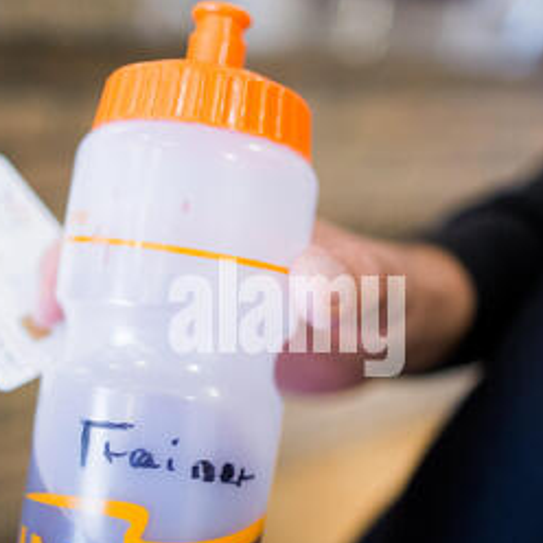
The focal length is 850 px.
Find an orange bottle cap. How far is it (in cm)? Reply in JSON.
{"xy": [209, 86], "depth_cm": 26.2}
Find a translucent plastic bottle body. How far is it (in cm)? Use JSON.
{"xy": [149, 401], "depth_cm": 26.2}
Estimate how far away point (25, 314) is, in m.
0.309
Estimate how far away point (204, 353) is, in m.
0.272
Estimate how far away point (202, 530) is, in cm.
26.7
